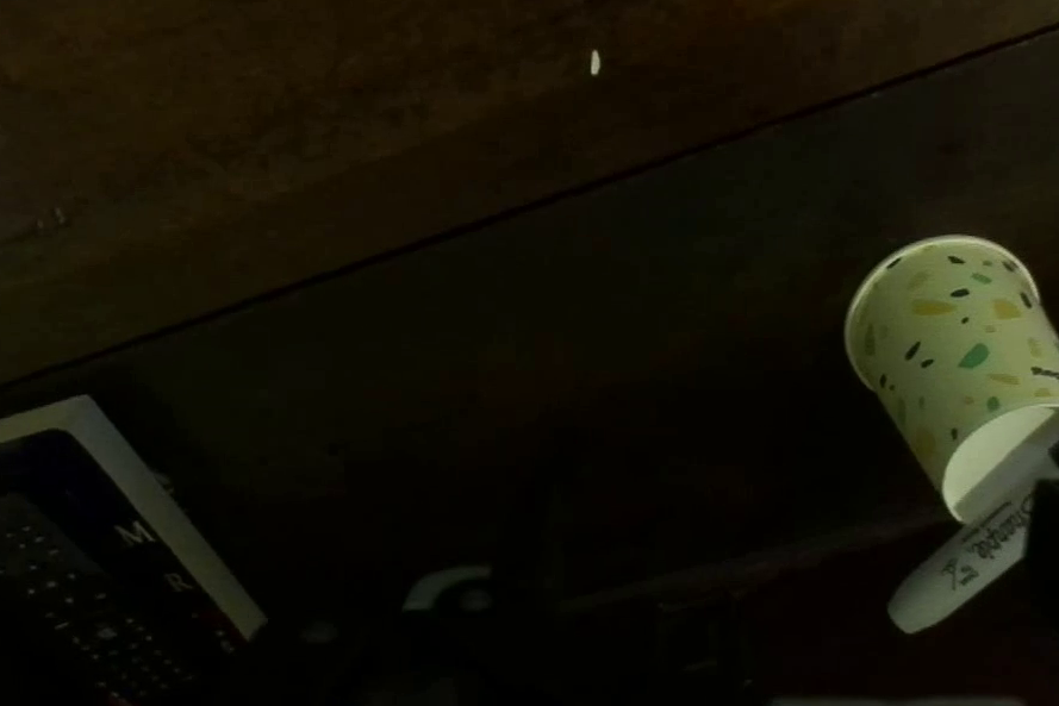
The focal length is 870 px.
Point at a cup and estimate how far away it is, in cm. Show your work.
Pixel: (955, 349)
Edge pixels: (891, 416), (1045, 312)
Size in pixels = √((1045 - 891)² + (416 - 312)²) = 186 px
True size ≈ 7.2 cm
Distance = focal length × true size / size in pixels = 870 × 7.2 / 186 = 33.7 cm
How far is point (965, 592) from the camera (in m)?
0.33
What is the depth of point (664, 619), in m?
0.48
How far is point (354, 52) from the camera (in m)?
0.34
